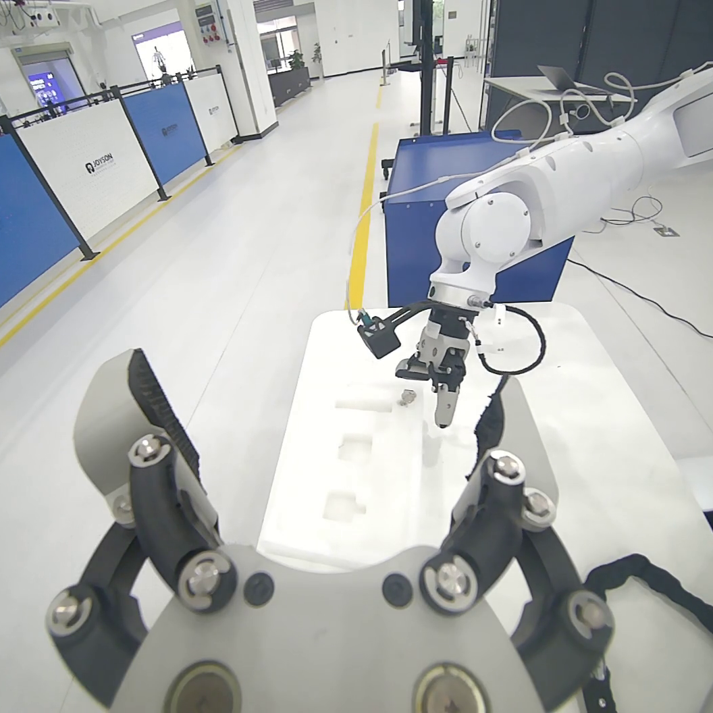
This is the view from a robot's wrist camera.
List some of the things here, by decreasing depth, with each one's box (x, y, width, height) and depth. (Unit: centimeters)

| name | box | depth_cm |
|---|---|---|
| white partition panel | [184, 74, 54, 78] | 456.8 |
| blue partition panel | [124, 84, 81, 100] | 372.7 |
| white partition panel | [19, 101, 138, 138] | 286.0 |
| white desk | [483, 76, 148, 28] | 204.4 |
| laptop | [538, 65, 74, 31] | 186.5 |

